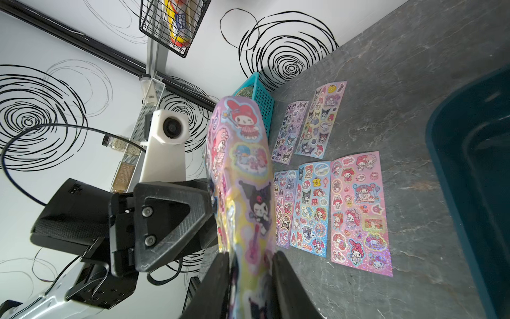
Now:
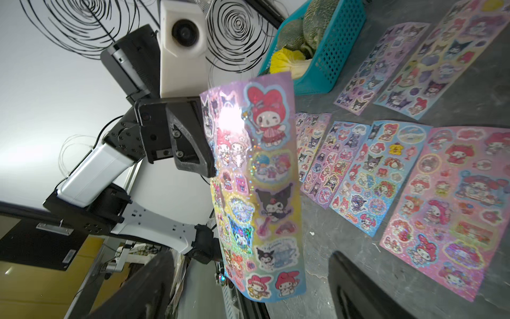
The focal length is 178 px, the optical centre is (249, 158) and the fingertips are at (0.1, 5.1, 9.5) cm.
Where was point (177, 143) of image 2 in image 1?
[147, 224]
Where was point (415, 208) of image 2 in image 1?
[340, 220]
